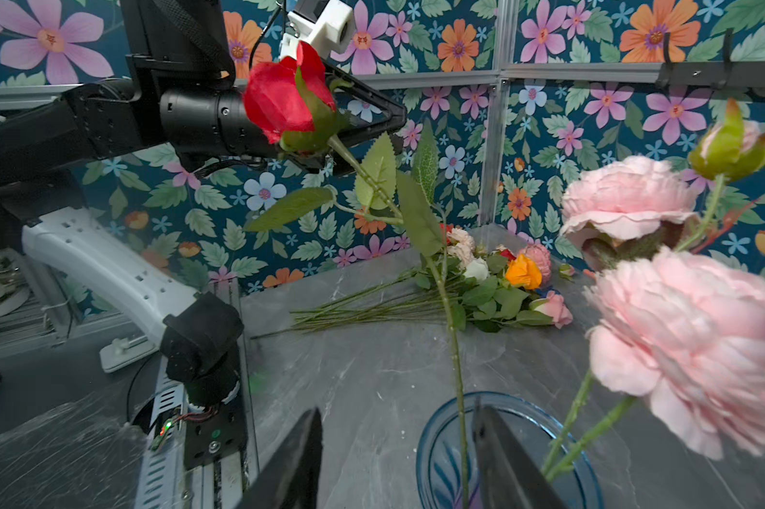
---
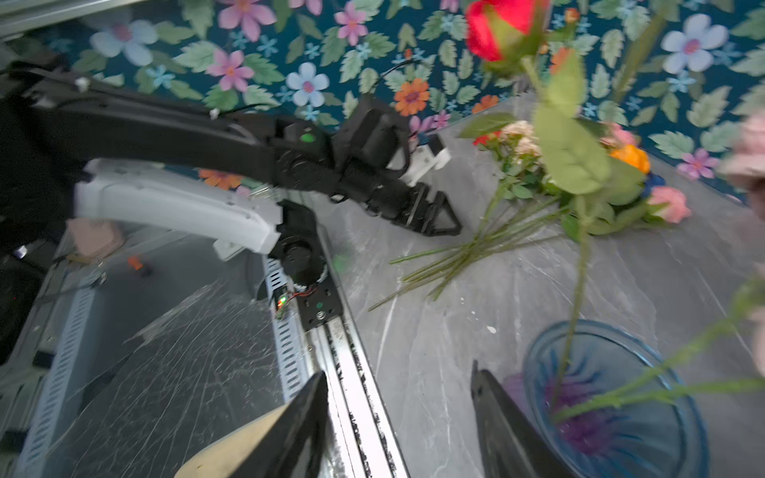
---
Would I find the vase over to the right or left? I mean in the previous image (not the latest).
Right
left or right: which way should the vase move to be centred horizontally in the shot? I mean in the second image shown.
Left
